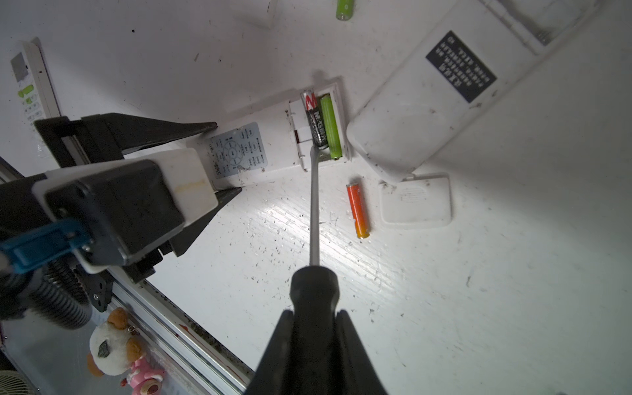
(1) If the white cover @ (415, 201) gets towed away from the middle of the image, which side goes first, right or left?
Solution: Right
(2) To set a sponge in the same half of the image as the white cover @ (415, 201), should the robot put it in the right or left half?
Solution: Right
